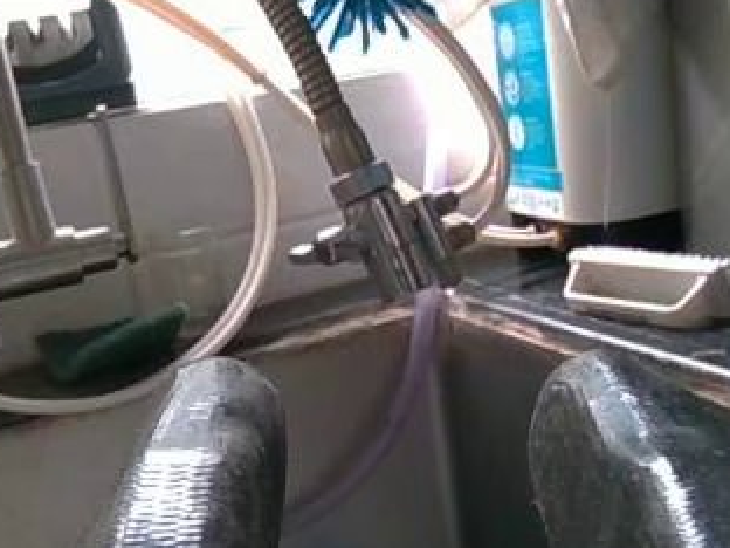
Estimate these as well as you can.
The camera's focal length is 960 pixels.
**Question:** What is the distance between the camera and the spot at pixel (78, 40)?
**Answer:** 19.9 inches

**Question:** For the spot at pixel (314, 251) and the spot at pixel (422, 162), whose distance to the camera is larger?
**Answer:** the spot at pixel (422, 162)

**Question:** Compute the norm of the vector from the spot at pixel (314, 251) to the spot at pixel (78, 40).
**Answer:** 9.2 inches

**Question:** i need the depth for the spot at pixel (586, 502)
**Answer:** 3.3 inches

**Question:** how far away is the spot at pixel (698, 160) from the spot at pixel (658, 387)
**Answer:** 15.0 inches

